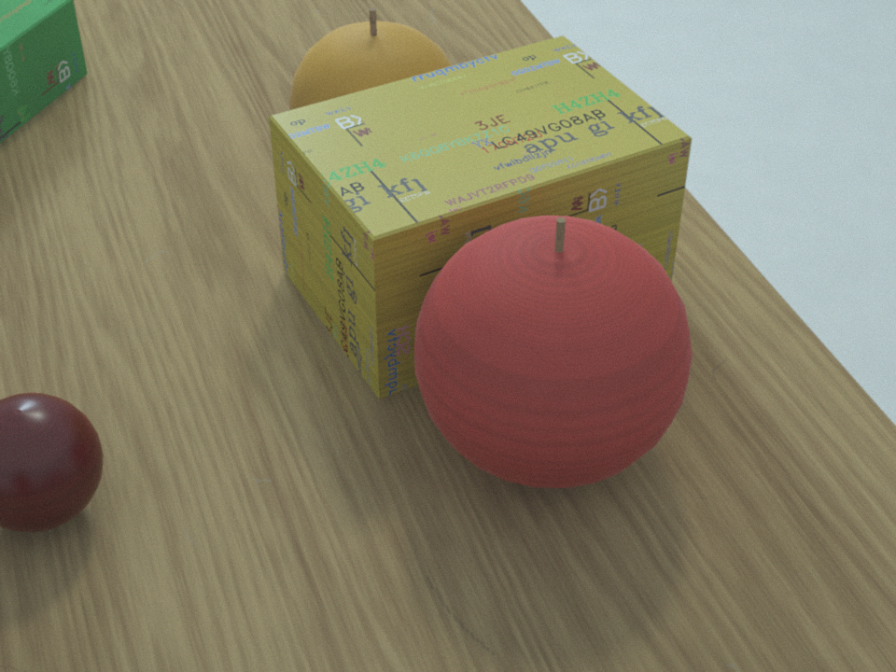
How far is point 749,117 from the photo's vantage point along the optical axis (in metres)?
2.087

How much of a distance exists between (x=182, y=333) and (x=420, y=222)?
0.353ft

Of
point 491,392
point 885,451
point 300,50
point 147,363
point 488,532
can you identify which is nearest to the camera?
point 491,392

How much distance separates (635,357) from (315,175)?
4.79 inches

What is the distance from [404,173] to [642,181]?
7.8 centimetres

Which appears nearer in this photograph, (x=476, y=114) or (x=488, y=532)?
(x=488, y=532)

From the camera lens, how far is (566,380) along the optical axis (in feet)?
1.188

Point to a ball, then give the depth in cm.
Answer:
(46, 462), 37.3 cm

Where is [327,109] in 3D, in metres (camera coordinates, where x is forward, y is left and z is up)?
(0.450, 0.040, 0.075)

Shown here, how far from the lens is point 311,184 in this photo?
16.97 inches

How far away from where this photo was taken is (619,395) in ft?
1.201

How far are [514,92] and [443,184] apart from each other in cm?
5.9

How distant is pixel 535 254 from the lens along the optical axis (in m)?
0.376

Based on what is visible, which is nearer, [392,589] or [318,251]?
[392,589]

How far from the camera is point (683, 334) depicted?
1.258 ft

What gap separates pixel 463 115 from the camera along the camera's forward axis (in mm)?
448

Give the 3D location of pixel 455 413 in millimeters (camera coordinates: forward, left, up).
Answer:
(379, -2, -22)

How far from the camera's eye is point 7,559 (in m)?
0.389
